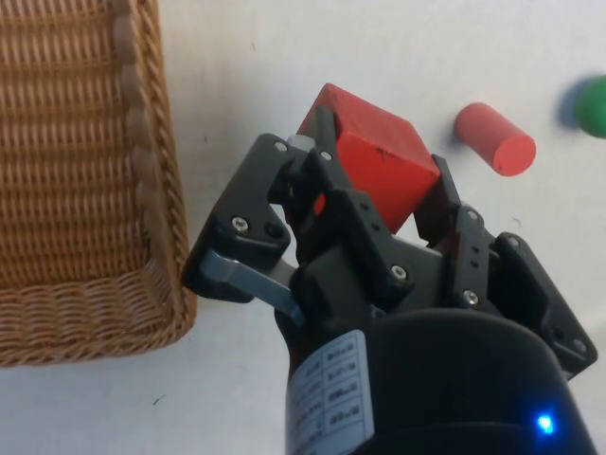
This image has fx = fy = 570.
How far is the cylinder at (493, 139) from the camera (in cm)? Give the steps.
Actual span: about 2.7 cm
Opposite edges: (480, 155), (509, 122)
Span in the image = sqrt((509 - 480)^2 + (155 - 122)^2) = 44 px
Distance from the camera = focal length * actual span / span in the image = 570 * 2.7 / 44 = 35.0 cm
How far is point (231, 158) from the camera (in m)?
0.40
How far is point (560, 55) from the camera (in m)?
0.40
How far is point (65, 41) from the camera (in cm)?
32.9
